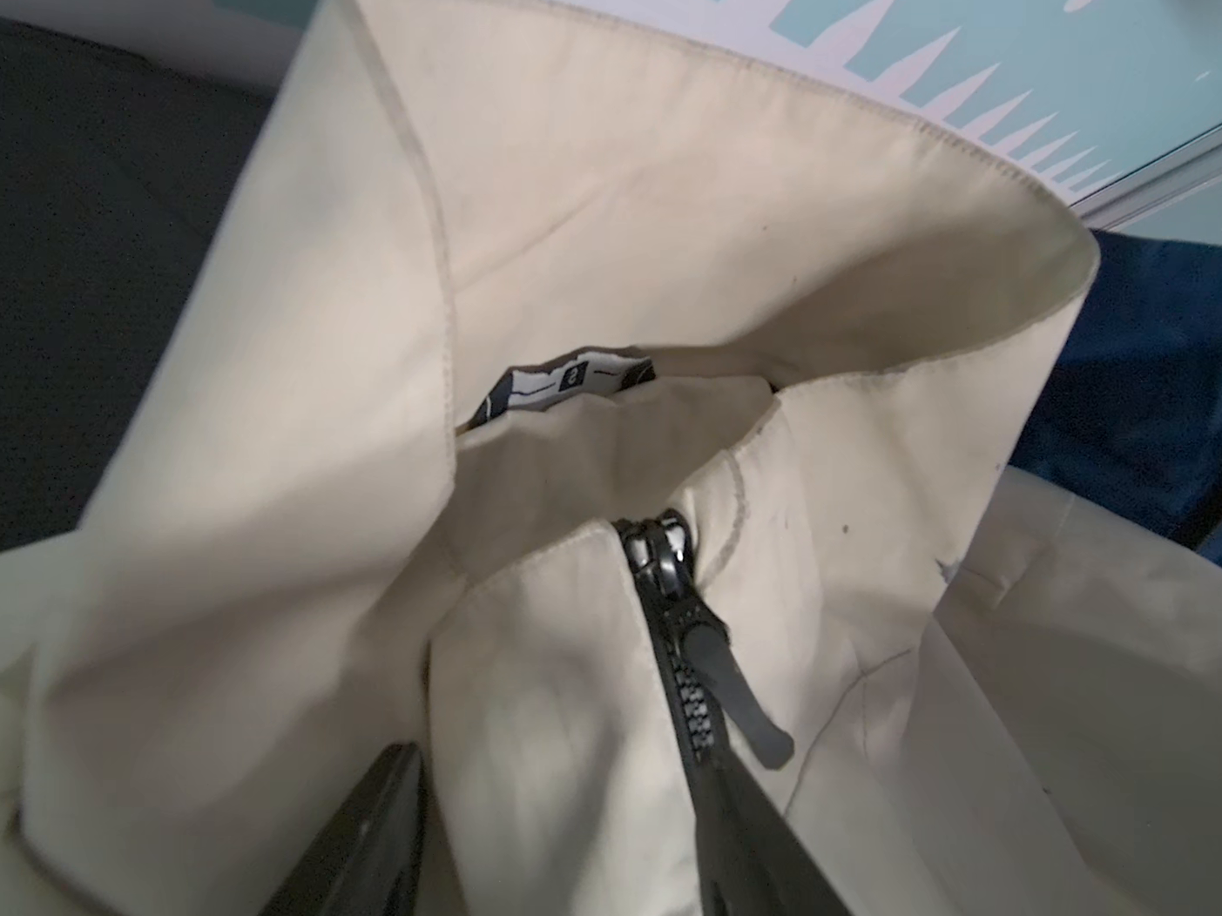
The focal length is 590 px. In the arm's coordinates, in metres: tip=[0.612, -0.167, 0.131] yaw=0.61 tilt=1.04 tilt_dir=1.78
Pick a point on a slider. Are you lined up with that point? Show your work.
Slider: pixel (663, 560)
Going straight down, the gripper lands at: (547, 781)
Error right in the image ≈ 0.024 m
Error up in the image ≈ 0.038 m
Image right, in the arm's axes = (cos(yaw), sin(yaw)) = (cos(0.61), sin(0.61)) = (0.820, 0.573)
Image up, in the arm's axes = (-sin(yaw), cos(yaw)) = (-0.573, 0.820)
Move = error right × image right + error up × image up = 0.024 × (0.820, 0.573) + 0.038 × (-0.573, 0.820) = (-0.002, 0.045) m
Goal = tip + move = (0.612, -0.167) + (-0.002, 0.045) = (0.610, -0.122) m
Distance to move = √((-0.002)² + 0.045²) = 0.045 m
Lined up (within 0.02 m)? 0.045 ≥ 0.02, so no
